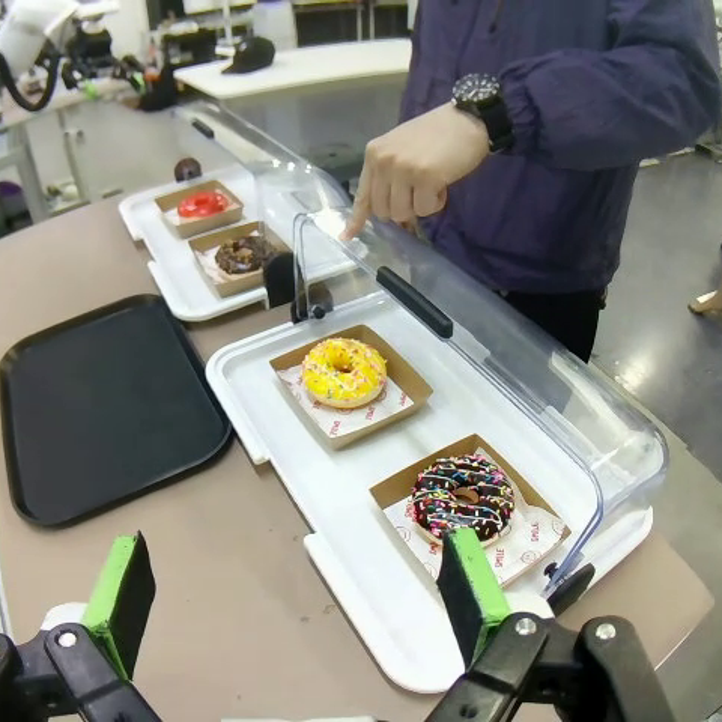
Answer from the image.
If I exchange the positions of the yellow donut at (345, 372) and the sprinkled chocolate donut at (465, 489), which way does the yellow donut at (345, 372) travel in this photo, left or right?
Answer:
right
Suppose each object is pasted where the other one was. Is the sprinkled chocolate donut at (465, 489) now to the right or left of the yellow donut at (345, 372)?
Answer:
left
